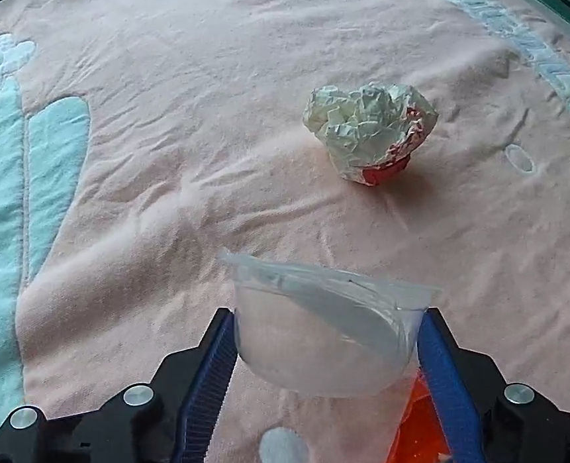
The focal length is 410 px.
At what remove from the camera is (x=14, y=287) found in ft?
0.527

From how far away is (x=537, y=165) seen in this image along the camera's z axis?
0.241 m

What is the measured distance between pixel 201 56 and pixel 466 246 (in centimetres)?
20.9

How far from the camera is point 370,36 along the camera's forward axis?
296 mm

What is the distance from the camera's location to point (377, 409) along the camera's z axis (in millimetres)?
154

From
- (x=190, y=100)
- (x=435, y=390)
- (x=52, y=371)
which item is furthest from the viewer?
(x=190, y=100)

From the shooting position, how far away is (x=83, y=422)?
2.92 inches

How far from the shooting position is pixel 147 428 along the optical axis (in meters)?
0.072

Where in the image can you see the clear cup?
(326, 334)

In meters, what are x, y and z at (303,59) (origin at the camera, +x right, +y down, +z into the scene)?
(0.011, -0.119, 0.267)

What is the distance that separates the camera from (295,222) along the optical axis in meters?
0.197

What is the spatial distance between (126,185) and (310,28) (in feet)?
0.632

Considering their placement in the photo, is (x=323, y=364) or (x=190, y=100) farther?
(x=190, y=100)

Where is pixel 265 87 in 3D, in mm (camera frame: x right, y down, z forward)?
(-14, -91, 247)

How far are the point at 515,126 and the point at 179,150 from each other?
23.4 cm

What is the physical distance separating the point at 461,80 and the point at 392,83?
0.190 feet

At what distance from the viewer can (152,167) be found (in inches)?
7.99

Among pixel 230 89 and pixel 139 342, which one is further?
pixel 230 89
